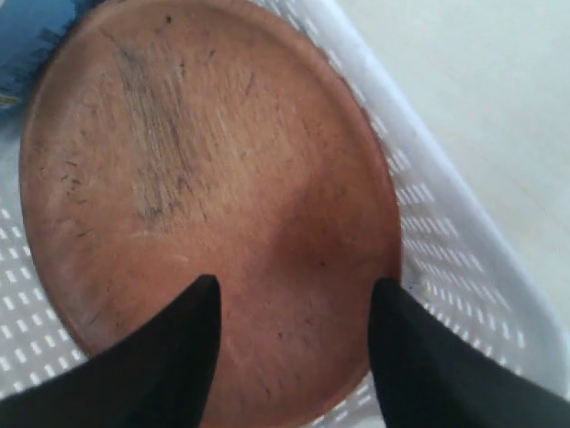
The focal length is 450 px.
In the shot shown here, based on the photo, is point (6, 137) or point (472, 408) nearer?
point (472, 408)

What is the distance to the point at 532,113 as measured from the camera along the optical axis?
183 mm

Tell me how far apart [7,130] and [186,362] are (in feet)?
0.58

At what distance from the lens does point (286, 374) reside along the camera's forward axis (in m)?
0.15

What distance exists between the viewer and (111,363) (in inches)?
2.92

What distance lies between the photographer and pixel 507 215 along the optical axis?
184 mm

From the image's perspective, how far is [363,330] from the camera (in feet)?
0.45

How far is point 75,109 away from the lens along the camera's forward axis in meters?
0.17

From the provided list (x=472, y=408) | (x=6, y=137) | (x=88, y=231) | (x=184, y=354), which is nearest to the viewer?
(x=472, y=408)

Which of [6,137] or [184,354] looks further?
[6,137]

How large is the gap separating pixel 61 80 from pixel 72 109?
1.1 cm

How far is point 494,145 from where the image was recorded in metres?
0.18

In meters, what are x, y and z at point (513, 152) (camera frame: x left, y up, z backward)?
(-0.092, 0.025, -0.184)

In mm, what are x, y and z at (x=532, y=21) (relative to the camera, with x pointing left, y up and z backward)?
(-101, 78, -183)

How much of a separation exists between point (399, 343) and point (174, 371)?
46 millimetres

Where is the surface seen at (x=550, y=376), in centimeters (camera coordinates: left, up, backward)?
(-10.3, -6.3, -18.1)

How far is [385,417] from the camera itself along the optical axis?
0.11 metres

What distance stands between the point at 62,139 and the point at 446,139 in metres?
0.15

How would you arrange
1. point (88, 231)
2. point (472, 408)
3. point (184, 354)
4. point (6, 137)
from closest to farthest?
point (472, 408)
point (184, 354)
point (88, 231)
point (6, 137)

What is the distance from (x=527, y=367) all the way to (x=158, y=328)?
0.16 metres

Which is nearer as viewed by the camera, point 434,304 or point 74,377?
point 74,377

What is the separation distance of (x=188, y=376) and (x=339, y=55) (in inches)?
5.81

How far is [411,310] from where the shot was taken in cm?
9.9
